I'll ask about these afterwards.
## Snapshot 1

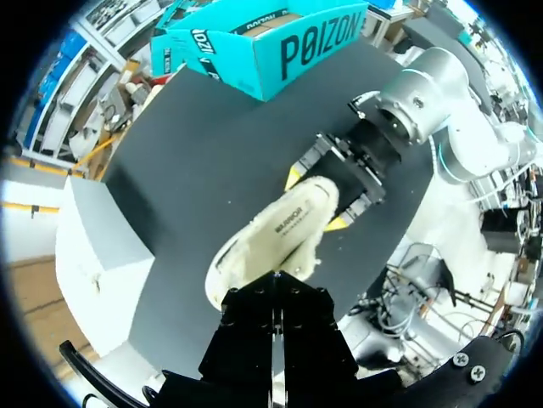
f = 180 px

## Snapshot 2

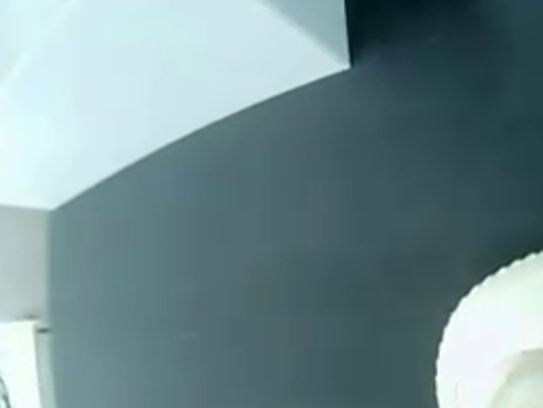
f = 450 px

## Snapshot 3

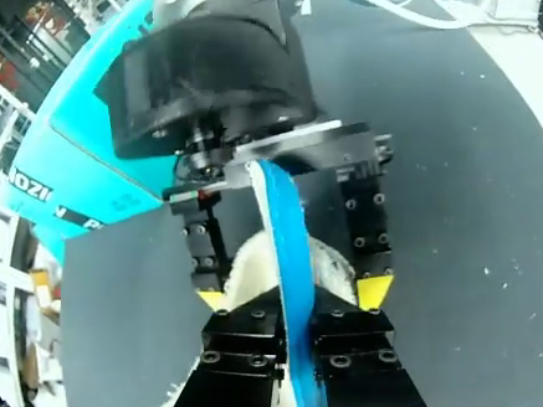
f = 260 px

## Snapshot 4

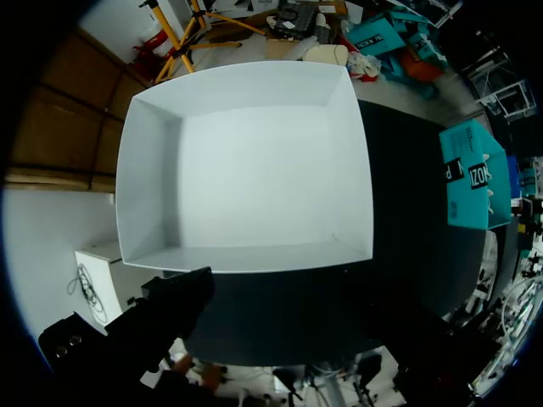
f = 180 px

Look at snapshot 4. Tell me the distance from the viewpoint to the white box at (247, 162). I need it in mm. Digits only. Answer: 340
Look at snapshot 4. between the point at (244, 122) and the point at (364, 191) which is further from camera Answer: point at (244, 122)
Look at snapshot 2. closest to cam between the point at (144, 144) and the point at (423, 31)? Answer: point at (423, 31)
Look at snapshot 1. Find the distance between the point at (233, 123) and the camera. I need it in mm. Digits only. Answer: 308
